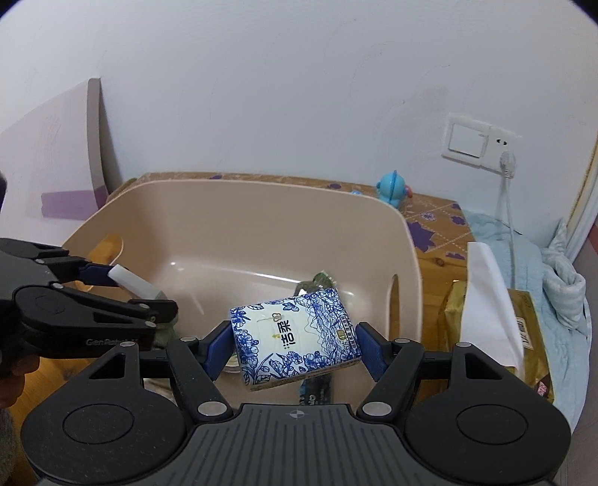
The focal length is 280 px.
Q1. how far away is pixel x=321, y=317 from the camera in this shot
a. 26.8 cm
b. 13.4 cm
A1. b.

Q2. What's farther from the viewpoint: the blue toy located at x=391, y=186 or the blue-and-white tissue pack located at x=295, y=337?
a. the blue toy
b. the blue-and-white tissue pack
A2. a.

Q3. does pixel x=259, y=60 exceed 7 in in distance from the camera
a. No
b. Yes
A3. b.

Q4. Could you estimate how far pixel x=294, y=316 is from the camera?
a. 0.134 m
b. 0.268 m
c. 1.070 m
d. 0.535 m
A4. a.

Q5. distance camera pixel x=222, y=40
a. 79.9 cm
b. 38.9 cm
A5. b.

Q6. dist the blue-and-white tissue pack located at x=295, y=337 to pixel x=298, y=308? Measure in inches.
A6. 0.6 in

